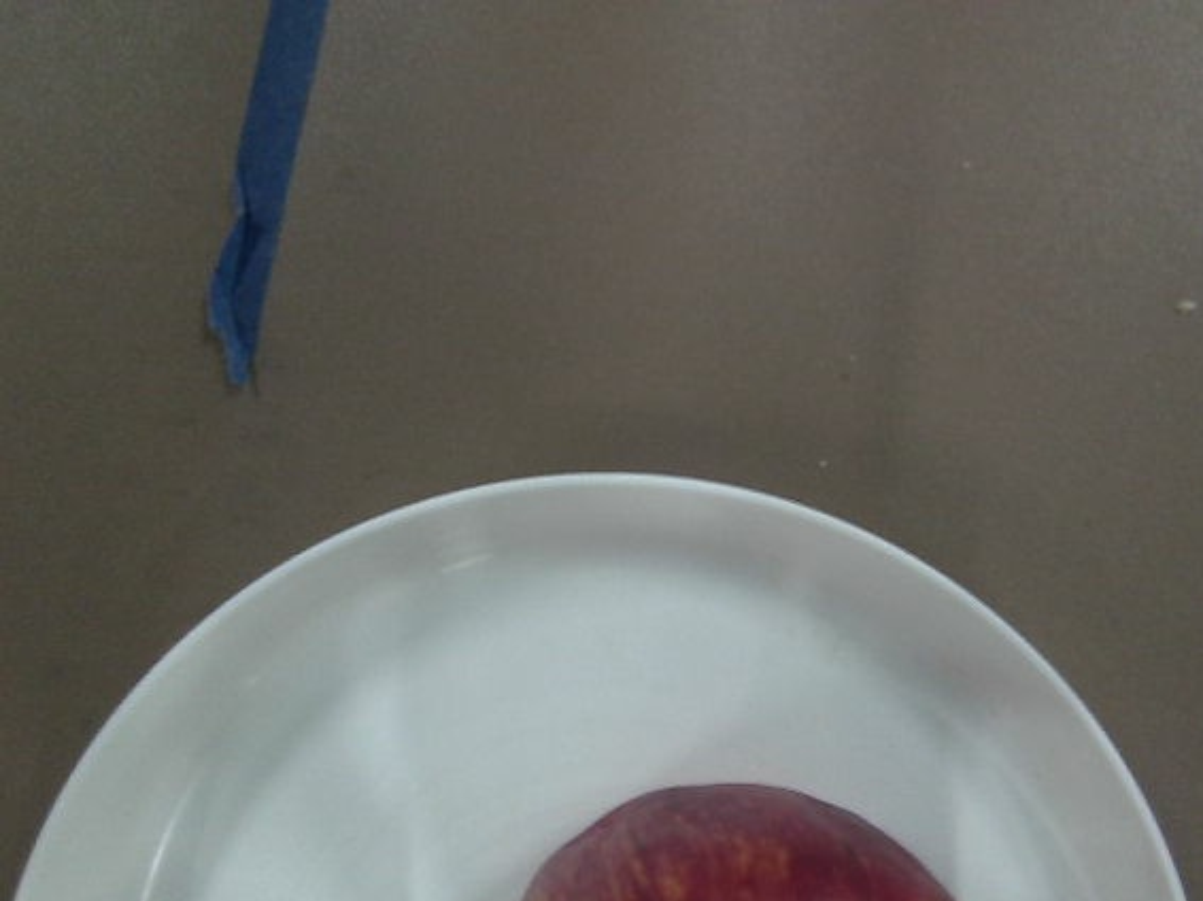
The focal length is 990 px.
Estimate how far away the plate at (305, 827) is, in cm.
15.1
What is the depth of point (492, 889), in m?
0.167
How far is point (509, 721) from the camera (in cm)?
16.7
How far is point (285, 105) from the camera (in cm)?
17.2
